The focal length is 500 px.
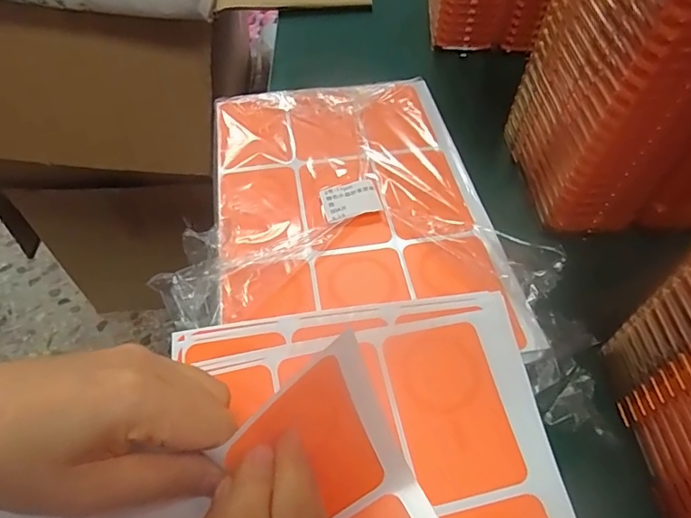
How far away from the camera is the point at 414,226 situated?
43.0cm

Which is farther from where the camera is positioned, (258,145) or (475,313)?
(258,145)

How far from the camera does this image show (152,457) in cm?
21.2

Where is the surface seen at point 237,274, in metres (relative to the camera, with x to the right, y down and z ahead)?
(-0.086, 0.012, 0.400)

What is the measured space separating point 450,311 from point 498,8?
1.370 feet

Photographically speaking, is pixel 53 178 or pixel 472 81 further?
pixel 53 178

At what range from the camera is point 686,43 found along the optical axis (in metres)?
0.294

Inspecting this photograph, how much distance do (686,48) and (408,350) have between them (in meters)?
0.256

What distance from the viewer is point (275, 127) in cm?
52.3

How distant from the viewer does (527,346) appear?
0.361 m

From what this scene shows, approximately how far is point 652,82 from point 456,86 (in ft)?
1.222

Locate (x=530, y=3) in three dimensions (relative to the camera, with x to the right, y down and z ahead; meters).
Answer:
(0.221, -0.305, 0.592)

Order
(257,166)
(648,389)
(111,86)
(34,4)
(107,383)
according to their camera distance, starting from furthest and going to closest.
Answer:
(111,86)
(34,4)
(257,166)
(648,389)
(107,383)

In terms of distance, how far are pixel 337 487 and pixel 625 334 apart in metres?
0.221

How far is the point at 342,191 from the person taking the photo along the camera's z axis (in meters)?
0.453

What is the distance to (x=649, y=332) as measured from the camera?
31.4cm

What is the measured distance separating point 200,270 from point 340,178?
15.2 cm

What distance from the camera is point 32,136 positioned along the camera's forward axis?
2.355 ft

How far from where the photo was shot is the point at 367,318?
362 mm

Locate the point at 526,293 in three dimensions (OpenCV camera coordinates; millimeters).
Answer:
(138, 27, 381)

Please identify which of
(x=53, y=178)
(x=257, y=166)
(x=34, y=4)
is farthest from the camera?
(x=53, y=178)

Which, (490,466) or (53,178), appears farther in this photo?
(53,178)

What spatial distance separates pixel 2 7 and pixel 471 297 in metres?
0.692
